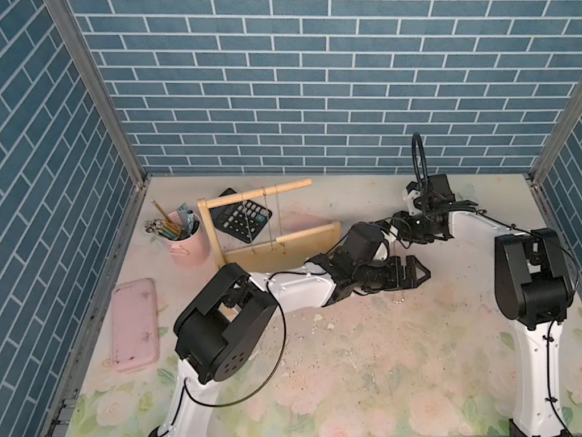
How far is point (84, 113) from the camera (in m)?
1.005
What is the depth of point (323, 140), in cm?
117.1
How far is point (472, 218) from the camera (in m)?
0.753
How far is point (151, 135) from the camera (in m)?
1.153
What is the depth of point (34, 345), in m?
0.819
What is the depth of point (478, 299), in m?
0.982
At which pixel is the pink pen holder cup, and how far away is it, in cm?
(193, 251), 98.1 cm
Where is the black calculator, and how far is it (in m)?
(244, 221), 1.096 m
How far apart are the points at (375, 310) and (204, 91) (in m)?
0.682
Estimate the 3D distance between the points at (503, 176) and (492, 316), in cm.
48.4
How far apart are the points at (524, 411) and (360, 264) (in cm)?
35.1
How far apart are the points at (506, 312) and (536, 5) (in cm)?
67.0
